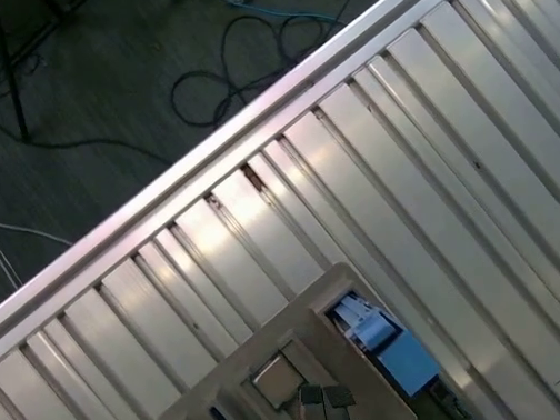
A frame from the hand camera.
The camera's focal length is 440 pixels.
Could you figure out which of the spot at (x=5, y=228) and the spot at (x=535, y=52) is farther away? Answer: the spot at (x=5, y=228)
Could you figure out which of the spot at (x=21, y=76) and the spot at (x=515, y=316) is farther away? Answer: the spot at (x=21, y=76)
Could you figure out which of the spot at (x=29, y=238) and the spot at (x=440, y=345) is farther away? Answer: the spot at (x=29, y=238)
If I'm looking through this camera, how far away is the spot at (x=239, y=366)? Answer: 0.358 meters
